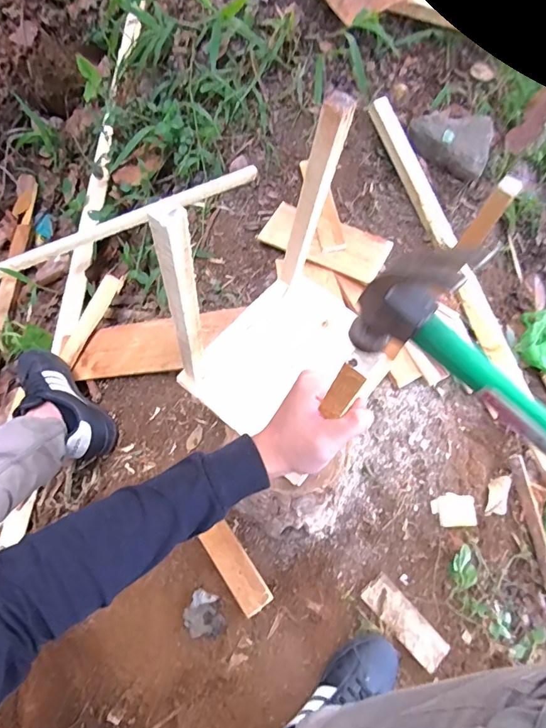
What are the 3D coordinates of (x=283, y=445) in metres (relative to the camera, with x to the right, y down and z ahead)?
(0.008, 0.069, 0.366)

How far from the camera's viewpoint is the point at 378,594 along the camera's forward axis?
681mm

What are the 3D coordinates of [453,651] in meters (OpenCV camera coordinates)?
(0.302, 0.481, 0.730)

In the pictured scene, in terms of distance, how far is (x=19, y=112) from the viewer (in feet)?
4.043

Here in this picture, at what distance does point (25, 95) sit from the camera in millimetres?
1263

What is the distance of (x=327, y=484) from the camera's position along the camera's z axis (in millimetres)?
554

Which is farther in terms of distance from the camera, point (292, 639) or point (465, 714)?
point (292, 639)

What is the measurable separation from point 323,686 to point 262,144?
3.200 ft

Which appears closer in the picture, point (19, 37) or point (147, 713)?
point (147, 713)

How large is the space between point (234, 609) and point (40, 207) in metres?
1.107

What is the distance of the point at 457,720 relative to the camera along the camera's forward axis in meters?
0.381

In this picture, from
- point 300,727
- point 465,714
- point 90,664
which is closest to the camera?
point 465,714

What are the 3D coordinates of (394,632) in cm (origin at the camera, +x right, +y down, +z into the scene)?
(19.1, 42.1, 68.3)

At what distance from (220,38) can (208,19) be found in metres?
0.081

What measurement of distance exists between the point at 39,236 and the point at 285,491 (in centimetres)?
98.2

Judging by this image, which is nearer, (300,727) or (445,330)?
(445,330)

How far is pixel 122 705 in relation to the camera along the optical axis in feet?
1.947

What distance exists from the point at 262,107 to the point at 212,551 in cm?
85.7

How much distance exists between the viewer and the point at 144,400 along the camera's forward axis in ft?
2.567

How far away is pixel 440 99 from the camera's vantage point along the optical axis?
945mm

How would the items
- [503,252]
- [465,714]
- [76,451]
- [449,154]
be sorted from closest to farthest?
[465,714], [76,451], [449,154], [503,252]

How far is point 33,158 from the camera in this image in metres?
1.224

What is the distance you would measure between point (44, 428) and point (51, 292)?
18.08 inches
